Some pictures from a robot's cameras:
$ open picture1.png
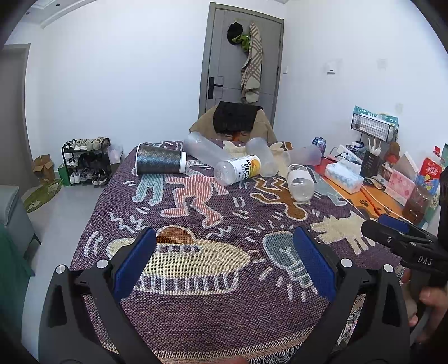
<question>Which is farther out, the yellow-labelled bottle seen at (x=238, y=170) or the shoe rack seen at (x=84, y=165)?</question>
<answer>The shoe rack.</answer>
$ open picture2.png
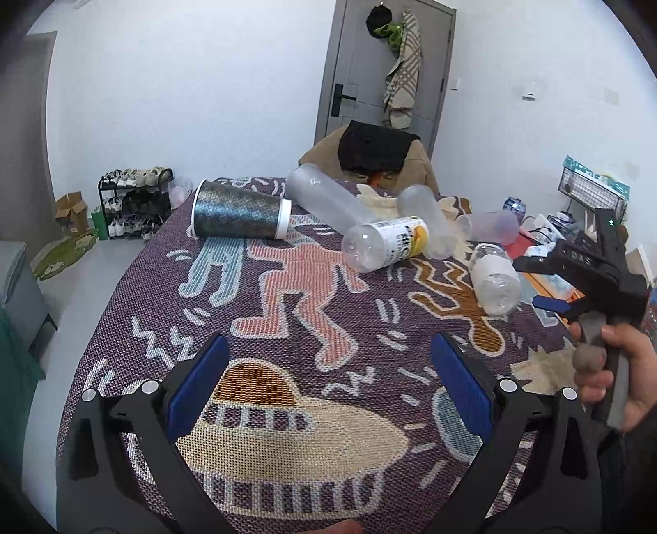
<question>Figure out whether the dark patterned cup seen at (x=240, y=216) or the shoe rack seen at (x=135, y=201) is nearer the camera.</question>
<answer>The dark patterned cup.</answer>
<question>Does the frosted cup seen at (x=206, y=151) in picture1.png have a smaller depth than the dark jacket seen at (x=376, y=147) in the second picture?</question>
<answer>Yes.</answer>
